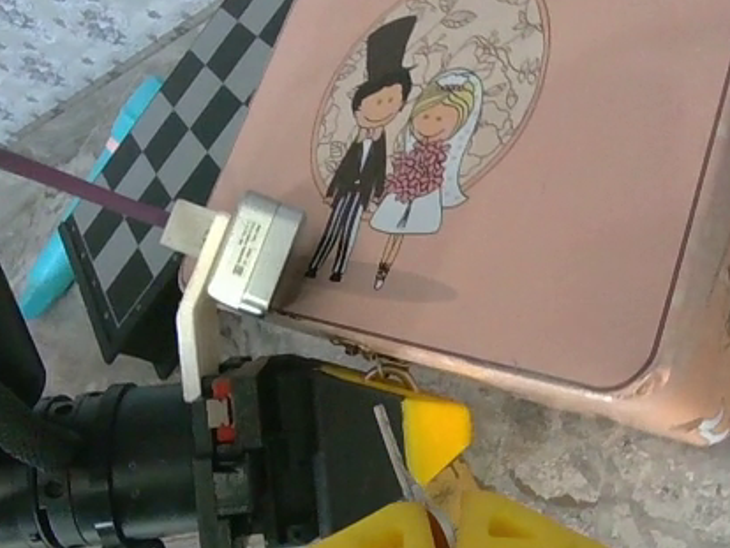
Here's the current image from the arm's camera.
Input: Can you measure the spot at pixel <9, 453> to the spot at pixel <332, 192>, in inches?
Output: Approximately 5.9 in.
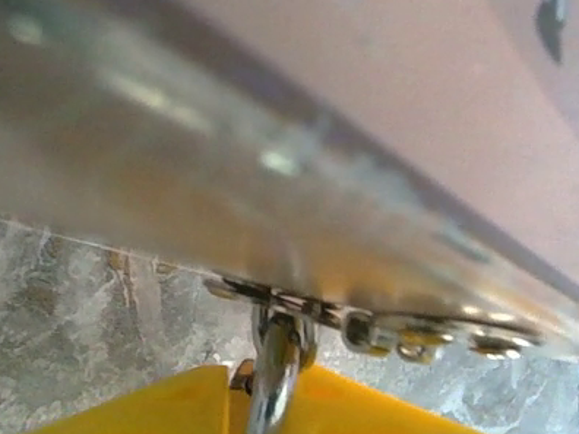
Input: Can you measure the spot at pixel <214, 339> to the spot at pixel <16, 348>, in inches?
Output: Approximately 1.9 in.
